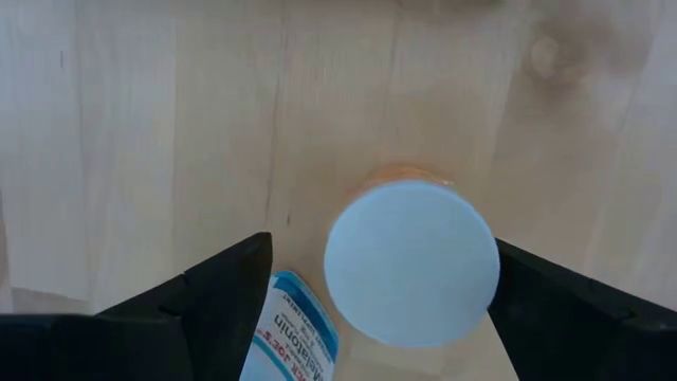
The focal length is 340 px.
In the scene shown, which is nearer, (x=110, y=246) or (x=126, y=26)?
(x=126, y=26)

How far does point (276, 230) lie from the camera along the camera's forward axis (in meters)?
0.163

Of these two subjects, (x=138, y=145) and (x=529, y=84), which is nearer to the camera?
(x=529, y=84)

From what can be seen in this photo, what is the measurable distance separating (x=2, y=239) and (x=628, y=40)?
1.013ft

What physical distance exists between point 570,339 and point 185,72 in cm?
16.5

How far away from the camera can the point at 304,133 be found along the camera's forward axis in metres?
0.151

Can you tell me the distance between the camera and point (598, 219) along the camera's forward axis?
144 millimetres

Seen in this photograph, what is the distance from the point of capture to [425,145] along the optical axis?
146 mm

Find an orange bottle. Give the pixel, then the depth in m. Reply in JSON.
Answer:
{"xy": [412, 262], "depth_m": 0.086}

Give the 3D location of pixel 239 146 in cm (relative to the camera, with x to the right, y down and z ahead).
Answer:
(-4.6, -2.2, 15.6)

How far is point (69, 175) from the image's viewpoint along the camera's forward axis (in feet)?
0.558

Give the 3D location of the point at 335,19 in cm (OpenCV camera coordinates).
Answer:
(-0.2, -7.1, 13.9)

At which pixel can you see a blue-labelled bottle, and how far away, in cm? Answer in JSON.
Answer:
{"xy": [291, 339], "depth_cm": 13.0}

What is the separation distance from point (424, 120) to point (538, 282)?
8.5cm

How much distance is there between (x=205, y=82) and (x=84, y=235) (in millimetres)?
106

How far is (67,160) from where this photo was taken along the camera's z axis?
0.552 ft

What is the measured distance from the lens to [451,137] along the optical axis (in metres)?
0.144

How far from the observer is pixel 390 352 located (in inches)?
6.66

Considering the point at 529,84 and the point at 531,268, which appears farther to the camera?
the point at 529,84
